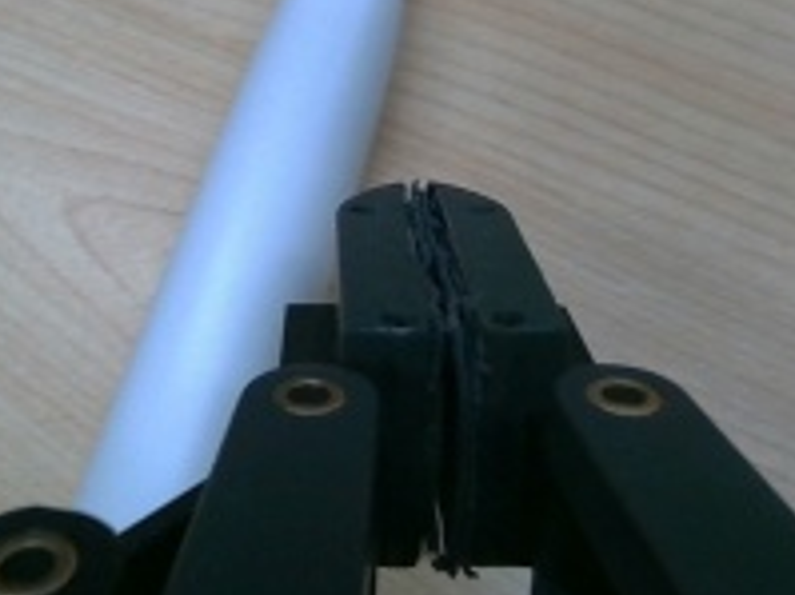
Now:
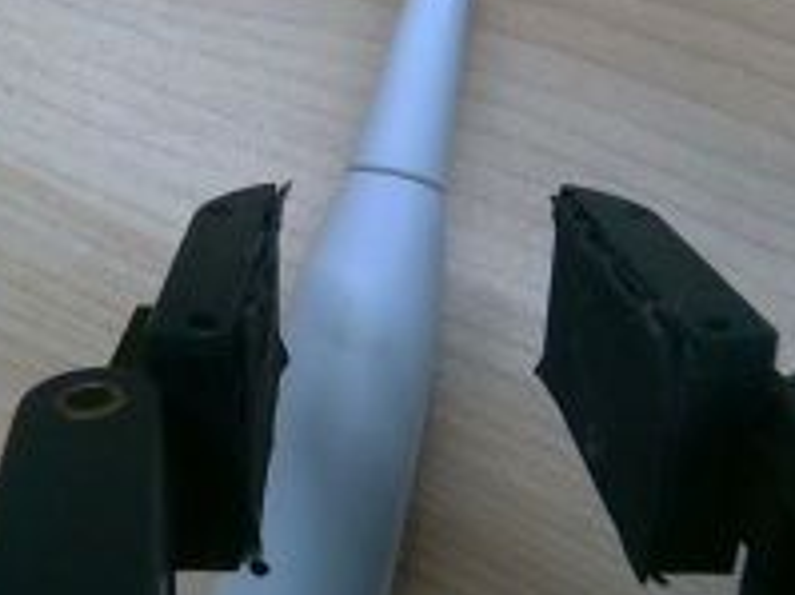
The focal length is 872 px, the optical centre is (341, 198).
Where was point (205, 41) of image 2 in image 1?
out of view
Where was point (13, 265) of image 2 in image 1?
[43, 31]
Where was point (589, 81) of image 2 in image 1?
out of view
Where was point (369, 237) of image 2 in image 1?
out of view
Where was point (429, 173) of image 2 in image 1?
out of view
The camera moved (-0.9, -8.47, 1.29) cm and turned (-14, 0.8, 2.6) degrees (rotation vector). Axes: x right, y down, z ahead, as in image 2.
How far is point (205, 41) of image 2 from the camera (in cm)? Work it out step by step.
Match in image 1: out of view, so can't triangulate
Depth by eye ≈ 15.7 cm
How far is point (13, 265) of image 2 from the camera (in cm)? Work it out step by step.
Match in image 1: (43, 31)
Lens distortion: small
With the camera's turn undone = (43, 31) rotated by (14, -0.8, -2.6) degrees = (-8, -191)
Shift in y = -191 − 265 = -456 px
Pixels from centre = -191 − 198 = -389 px
Depth = (focal length × move down − pixels from centre × move ahead) ÷ shift = (872 × (-8.47) − (-389) × 1.29) ÷ (-456) = (-7385.84 − (-501.81)) ÷ (-456) = -6884.03 ÷ (-456) = 15.1 cm
